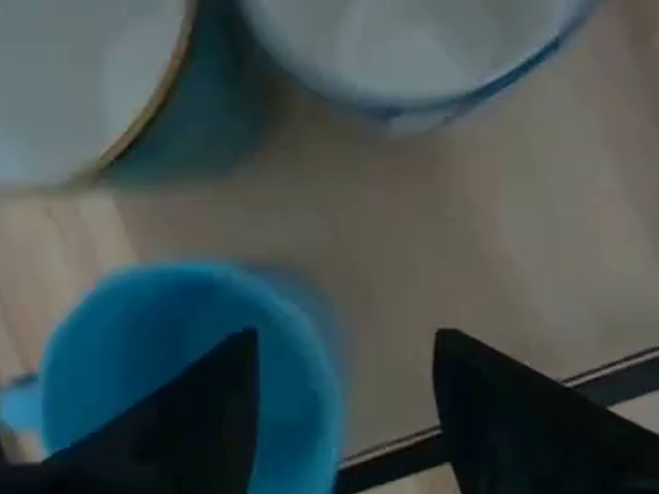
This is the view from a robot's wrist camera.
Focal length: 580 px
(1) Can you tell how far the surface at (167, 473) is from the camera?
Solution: It's about 5.8 cm away.
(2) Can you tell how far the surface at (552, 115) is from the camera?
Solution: It's about 36.2 cm away.
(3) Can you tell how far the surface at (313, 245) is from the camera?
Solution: It's about 38.3 cm away.
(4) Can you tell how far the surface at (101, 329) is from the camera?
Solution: It's about 16.0 cm away.
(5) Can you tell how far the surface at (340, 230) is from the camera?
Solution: It's about 38.0 cm away.
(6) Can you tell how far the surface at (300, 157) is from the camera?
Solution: It's about 38.1 cm away.
